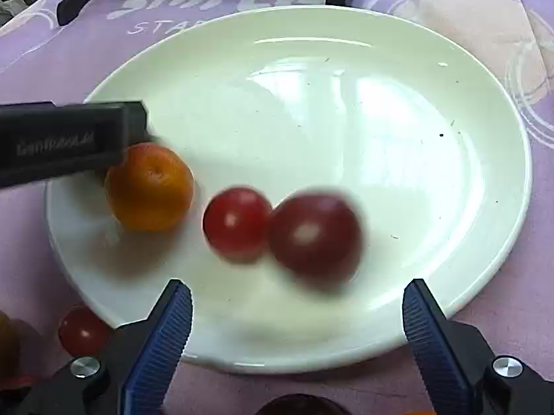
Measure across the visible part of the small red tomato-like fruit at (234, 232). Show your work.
Real span ≈ 3.2 cm
Endpoints: (231, 261), (240, 186)
Span in pixels = √((240 − 231)² + (261 − 186)²) = 76 px
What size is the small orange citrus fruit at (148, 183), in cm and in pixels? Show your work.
Real span ≈ 4.3 cm
Endpoints: (147, 233), (150, 142)
Span in pixels = √((150 − 147)² + (233 − 142)²) = 91 px
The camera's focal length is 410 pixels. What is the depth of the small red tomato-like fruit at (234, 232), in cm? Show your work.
Distance = focal length × real span ÷ span in pixels = 410 × 3.2 ÷ 76 = 17.3 cm
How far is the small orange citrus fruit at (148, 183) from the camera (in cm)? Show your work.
Distance = focal length × real span ÷ span in pixels = 410 × 4.3 ÷ 91 = 19.4 cm
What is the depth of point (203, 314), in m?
0.165
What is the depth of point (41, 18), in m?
0.426
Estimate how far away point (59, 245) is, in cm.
16.0
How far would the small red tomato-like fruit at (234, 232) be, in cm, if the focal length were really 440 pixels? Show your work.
Distance = focal length × real span ÷ span in pixels = 440 × 3.2 ÷ 76 = 18.5 cm
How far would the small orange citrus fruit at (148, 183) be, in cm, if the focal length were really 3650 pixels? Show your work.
Distance = focal length × real span ÷ span in pixels = 3650 × 4.3 ÷ 91 = 172.5 cm
